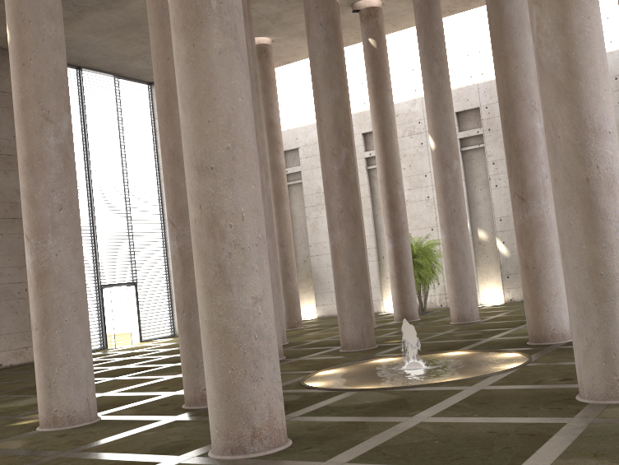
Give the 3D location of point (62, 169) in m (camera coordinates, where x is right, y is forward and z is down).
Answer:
(-3.61, 10.93, -0.92)

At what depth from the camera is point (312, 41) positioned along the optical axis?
16.8 m

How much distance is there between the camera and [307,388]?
11.5m

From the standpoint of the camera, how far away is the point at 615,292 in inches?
308

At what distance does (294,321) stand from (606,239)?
60.9ft

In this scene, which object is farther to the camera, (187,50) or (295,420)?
(295,420)

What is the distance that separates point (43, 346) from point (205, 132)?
4818 mm

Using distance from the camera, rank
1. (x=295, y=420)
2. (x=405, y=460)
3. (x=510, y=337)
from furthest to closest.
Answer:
(x=510, y=337) > (x=295, y=420) > (x=405, y=460)

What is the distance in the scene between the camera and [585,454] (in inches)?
236

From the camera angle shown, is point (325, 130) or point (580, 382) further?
point (325, 130)

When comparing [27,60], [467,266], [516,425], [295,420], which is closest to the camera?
[516,425]

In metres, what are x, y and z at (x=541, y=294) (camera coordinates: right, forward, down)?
(4.36, 13.49, 1.16)

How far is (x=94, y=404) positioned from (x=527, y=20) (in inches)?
407

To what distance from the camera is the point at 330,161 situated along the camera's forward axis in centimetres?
1654

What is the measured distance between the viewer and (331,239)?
16585 millimetres

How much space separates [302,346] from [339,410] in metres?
9.65

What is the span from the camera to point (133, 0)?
22.0 metres

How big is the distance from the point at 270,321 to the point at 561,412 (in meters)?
3.26

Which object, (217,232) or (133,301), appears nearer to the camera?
(217,232)

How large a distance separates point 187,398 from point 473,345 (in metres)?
6.28

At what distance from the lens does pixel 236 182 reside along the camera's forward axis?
7664 mm

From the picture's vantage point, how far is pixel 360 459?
6.78 meters

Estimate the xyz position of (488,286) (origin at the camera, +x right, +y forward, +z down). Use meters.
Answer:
(6.72, 26.99, 2.03)
